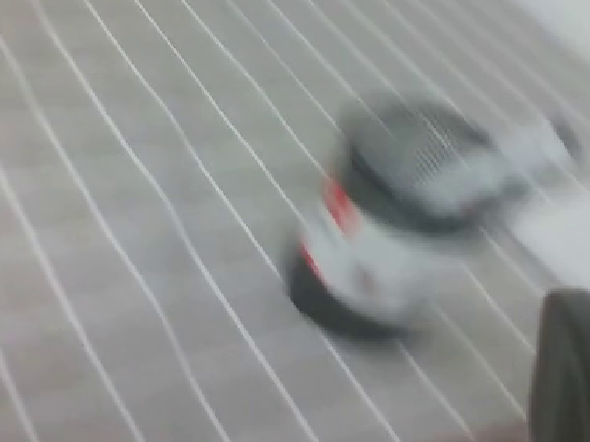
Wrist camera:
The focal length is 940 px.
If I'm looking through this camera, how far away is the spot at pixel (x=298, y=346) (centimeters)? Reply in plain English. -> Along the camera's viewing axis, the spot at pixel (x=298, y=346) is 45.6 cm out.
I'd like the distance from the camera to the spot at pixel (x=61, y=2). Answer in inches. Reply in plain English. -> Looking through the camera, the spot at pixel (x=61, y=2) is about 24.5 in away.
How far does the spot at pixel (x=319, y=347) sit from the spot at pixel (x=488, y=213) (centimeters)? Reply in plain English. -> The straight-line distance between the spot at pixel (x=488, y=213) and the spot at pixel (x=319, y=347) is 11.0 cm.
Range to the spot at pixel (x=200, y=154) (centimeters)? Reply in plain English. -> Seen from the camera, the spot at pixel (x=200, y=154) lies at a depth of 54.5 cm.
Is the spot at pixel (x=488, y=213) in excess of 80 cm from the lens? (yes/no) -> no
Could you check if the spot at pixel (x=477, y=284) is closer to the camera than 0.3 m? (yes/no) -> no
